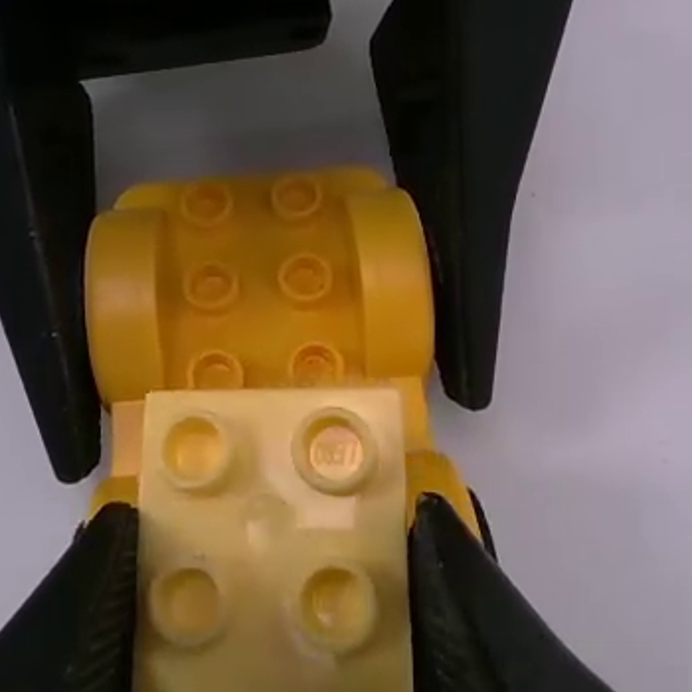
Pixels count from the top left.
In the robot's wrist image, does the tool tip move up or down to aim at the pale yellow studded block?
For the jaws to point directly at the pale yellow studded block, the camera frame direction is up.
